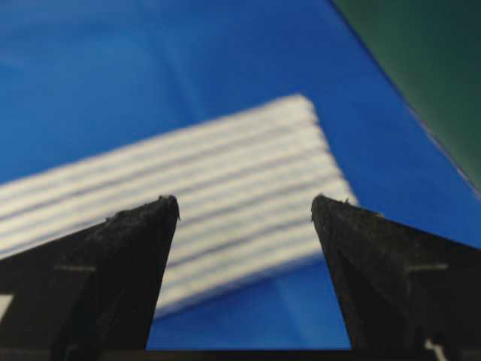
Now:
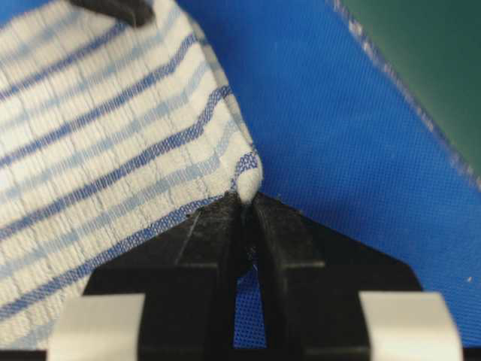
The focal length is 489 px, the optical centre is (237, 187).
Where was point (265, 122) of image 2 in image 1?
[387, 176]
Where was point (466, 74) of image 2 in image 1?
out of view
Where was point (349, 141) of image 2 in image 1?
[433, 191]
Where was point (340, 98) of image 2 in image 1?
[428, 170]
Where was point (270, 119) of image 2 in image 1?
[390, 175]
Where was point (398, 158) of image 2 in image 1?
[459, 203]
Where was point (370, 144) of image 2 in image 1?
[444, 194]
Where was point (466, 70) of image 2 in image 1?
out of view
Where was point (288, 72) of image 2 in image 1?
[400, 154]
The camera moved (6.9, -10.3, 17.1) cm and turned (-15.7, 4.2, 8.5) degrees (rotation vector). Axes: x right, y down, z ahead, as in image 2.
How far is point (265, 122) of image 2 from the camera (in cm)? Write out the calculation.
In image 1: (387, 176)
Lens distortion: small
Without the rotation = (387, 176) rotated by (15.7, -4.2, -8.5) degrees = (342, 19)
Disparity in y = 19 − 122 = -103 px
Pixels from centre = 19 − 187 = -168 px
Depth = (focal length × move down − pixels from centre × move ahead) / disparity = (489 × (-10.3) − (-168) × 17.1) / (-103) = (-5036.7 − (-2872.8)) / (-103) = -2163.9 / (-103) = 21.0 cm
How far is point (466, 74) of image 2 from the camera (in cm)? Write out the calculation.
In image 1: out of view, so can't triangulate
Depth by eye ≈ 21.0 cm
